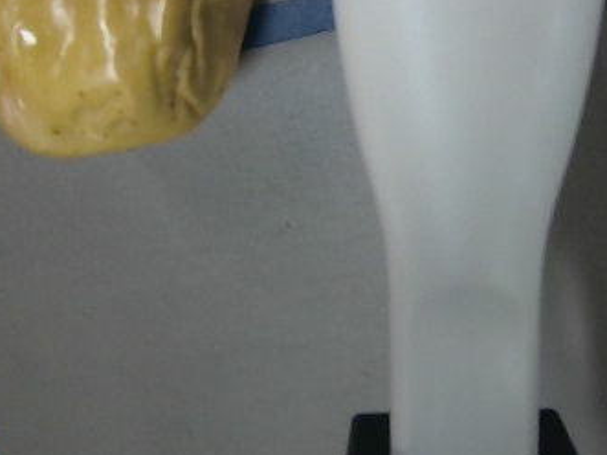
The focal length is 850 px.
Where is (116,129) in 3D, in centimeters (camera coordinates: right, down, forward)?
(-3.9, -2.1, 18.3)

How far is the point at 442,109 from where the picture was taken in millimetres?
118

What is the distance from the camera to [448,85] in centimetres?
11.7

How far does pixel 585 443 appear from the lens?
240mm

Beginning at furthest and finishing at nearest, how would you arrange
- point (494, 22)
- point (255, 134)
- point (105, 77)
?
point (255, 134)
point (105, 77)
point (494, 22)

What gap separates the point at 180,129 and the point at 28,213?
0.253ft

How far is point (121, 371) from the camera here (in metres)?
0.26

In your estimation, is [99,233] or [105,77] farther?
[99,233]

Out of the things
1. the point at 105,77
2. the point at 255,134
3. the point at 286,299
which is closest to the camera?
the point at 105,77

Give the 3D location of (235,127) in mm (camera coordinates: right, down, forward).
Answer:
(-17, -26, 220)

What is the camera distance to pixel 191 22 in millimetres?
175

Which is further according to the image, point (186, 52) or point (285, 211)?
point (285, 211)

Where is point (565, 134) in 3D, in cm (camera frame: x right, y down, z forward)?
(3.9, -1.4, 12.3)

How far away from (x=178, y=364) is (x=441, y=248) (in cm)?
14.9

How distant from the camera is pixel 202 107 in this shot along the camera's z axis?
0.19m

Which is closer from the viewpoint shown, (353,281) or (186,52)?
(186,52)

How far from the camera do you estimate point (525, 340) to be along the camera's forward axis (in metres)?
0.13

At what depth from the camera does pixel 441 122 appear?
119 millimetres

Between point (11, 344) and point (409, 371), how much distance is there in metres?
0.17

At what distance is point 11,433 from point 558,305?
175 millimetres

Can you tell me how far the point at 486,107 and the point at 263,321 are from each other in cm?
14.0

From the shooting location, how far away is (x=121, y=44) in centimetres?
17.1
